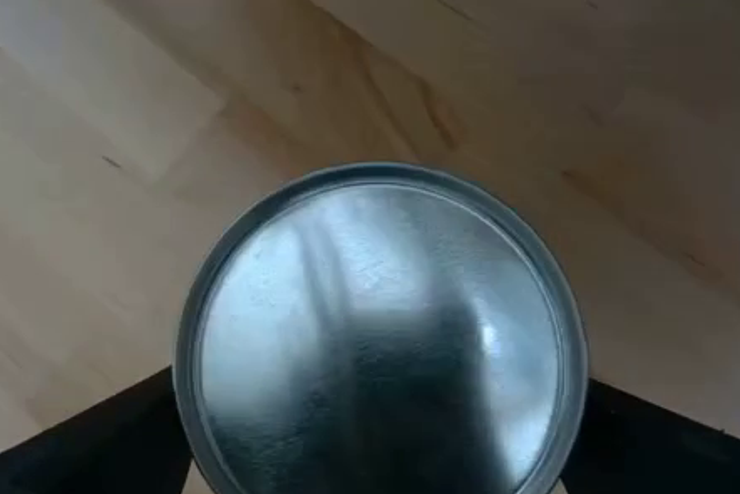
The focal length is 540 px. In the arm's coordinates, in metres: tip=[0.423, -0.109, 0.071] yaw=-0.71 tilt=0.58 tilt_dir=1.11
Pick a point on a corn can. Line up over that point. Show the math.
Corn can: at (380, 362)
Spot straight below the gripper: (384, 394)
Gap right in the image ≈ 0.001 m
Gap up in the image ≈ 0.003 m
Image right, in the arm's axes = (cos(yaw), sin(yaw)) = (cos(-0.71), sin(-0.71)) = (0.758, -0.652)
Image up, in the arm's axes = (-sin(yaw), cos(yaw)) = (0.652, 0.758)
Move = gap right × image right + gap up × image up = 0.001 × (0.758, -0.652) + 0.003 × (0.652, 0.758) = (0.003, 0.002) m
Goal = tip + move = (0.423, -0.109) + (0.003, 0.002) = (0.426, -0.107) m
Distance to move = √(0.003² + 0.002²) = 0.004 m
Lined up before moving (within 0.02 m)? 0.004 < 0.02, so yes
